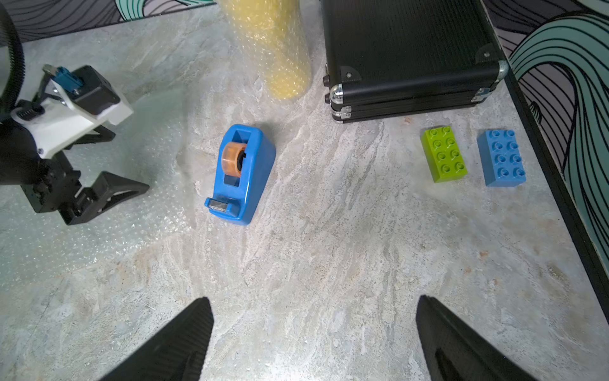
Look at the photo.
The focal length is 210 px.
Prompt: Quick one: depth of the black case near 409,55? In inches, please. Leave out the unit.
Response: 10.6

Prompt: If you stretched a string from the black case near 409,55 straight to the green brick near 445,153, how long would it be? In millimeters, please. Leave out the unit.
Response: 123

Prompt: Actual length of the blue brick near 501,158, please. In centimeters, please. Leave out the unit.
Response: 6.8

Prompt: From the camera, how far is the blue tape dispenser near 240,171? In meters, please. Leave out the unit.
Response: 0.274

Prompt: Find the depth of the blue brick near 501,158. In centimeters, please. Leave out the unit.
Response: 26.0

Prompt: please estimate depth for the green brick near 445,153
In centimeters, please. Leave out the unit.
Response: 26.8

